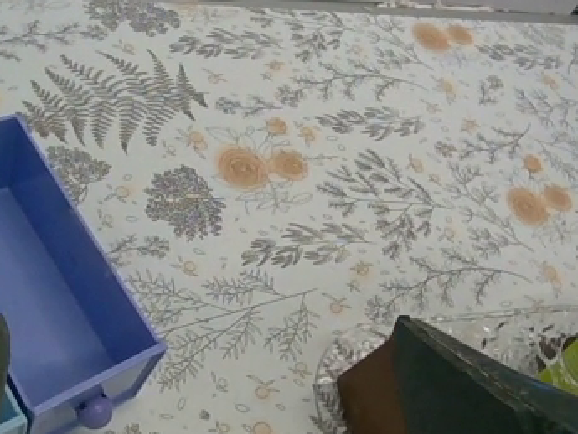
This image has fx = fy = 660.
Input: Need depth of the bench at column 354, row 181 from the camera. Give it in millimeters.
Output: 542 mm.
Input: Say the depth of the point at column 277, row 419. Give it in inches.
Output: It's 16.0 in away.
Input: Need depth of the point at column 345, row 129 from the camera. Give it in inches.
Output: Estimated at 22.5 in.
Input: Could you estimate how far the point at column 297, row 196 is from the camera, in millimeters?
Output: 511 mm from the camera.
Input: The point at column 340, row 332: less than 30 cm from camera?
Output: No
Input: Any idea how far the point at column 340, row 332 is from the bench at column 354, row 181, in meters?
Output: Approximately 0.137 m.
